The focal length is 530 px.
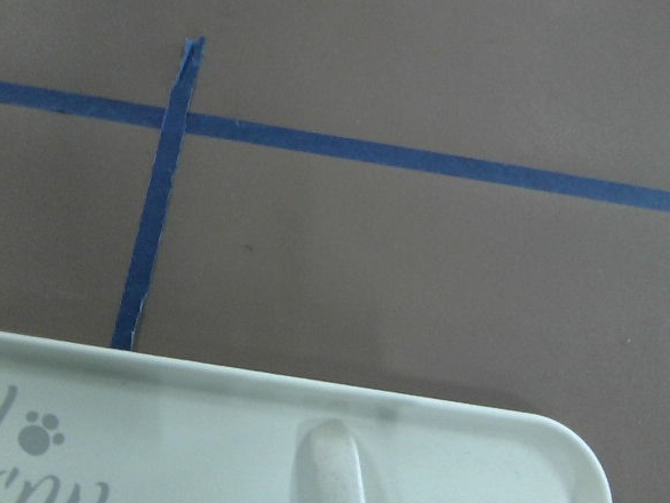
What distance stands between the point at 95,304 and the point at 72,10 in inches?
5.23

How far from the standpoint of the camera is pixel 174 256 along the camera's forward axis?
0.722ft

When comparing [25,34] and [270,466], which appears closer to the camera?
[270,466]

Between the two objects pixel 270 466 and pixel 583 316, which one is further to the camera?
pixel 583 316

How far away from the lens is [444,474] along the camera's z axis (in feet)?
0.682

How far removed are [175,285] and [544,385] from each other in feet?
0.518

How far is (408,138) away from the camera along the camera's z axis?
0.237 metres

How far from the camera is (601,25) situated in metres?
0.256

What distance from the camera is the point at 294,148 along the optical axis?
9.15 inches

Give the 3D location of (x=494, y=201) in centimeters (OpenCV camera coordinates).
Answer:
(7.1, -2.2, 23.5)

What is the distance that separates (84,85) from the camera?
0.231 metres

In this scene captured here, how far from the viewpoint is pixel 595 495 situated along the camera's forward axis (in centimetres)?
20.5

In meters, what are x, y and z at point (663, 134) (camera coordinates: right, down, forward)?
(0.154, -0.055, 0.247)

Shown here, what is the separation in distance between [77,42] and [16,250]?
0.311ft

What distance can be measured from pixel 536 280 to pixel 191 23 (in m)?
0.191

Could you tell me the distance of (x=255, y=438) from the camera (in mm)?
206

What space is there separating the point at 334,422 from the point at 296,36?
0.170 metres

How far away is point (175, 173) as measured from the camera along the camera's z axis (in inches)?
8.92

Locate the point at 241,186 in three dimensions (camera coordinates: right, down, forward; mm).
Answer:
(-40, -28, 228)

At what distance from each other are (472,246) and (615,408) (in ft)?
0.293

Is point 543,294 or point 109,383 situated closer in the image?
point 109,383
